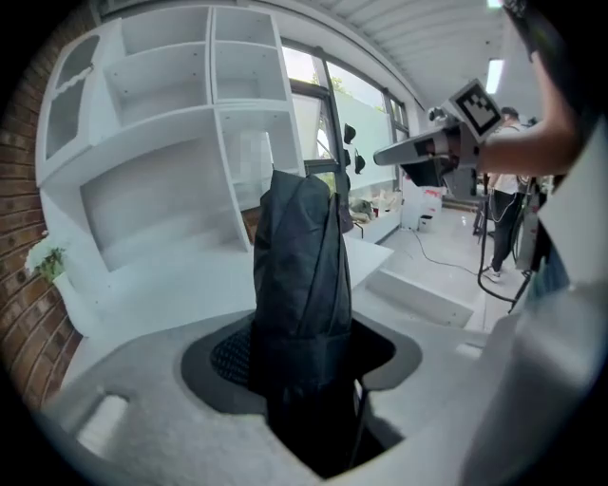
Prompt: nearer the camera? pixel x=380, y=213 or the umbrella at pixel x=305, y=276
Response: The umbrella at pixel x=305, y=276.

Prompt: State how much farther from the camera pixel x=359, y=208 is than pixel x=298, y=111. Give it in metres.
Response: 0.52 m.

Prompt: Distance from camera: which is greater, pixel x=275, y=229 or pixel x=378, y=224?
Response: Pixel x=378, y=224.

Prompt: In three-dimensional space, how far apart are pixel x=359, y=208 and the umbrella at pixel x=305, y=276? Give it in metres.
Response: 1.71 m.

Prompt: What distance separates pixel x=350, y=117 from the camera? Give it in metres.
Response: 1.40 m.

